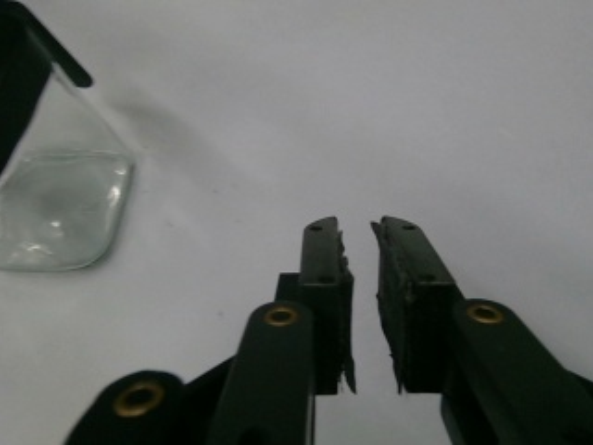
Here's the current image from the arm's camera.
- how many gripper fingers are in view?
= There are two gripper fingers.
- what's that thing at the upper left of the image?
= It's a clear, see-through container with a black part at its top.
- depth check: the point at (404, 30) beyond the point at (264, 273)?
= yes
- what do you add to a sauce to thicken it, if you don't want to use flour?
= Cornstarch mixed with cold water
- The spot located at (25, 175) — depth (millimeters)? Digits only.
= 225
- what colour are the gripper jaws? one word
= Black
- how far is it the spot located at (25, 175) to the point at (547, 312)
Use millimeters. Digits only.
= 263
